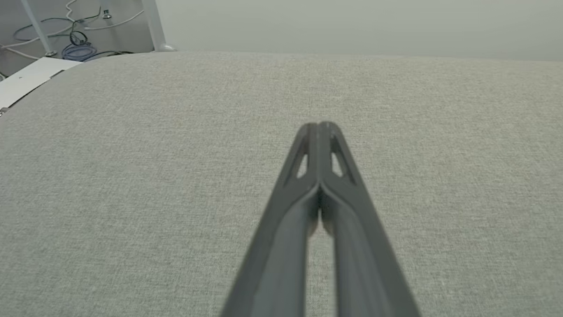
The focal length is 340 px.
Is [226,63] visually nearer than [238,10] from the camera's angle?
Yes

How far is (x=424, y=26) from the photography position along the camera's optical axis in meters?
0.61

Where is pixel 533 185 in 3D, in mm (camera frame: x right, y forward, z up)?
(197, 256, -22)

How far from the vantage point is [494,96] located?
0.34m

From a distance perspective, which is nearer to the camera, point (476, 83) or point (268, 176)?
point (268, 176)

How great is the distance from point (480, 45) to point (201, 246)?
0.65m

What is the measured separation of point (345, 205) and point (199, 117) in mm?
283

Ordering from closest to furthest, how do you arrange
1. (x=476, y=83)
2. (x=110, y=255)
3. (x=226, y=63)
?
(x=110, y=255)
(x=476, y=83)
(x=226, y=63)

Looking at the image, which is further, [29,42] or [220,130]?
[29,42]

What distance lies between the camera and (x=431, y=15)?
1.942 ft

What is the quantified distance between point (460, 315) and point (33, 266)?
0.881ft

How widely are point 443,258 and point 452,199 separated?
49mm

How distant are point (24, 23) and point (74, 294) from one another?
172.3 centimetres

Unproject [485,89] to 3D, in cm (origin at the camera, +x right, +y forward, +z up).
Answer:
(22.6, 35.5, 7.6)

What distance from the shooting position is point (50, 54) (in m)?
1.23

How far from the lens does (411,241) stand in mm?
233

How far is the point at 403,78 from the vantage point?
0.38m

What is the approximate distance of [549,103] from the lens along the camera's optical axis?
13.03 inches

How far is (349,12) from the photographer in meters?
0.61

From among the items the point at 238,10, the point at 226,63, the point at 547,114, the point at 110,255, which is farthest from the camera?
the point at 238,10

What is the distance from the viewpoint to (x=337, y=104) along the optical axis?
0.34 meters

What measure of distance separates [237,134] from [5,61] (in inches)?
52.46

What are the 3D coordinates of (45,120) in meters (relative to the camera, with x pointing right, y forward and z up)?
(-0.244, 0.360, 0.040)
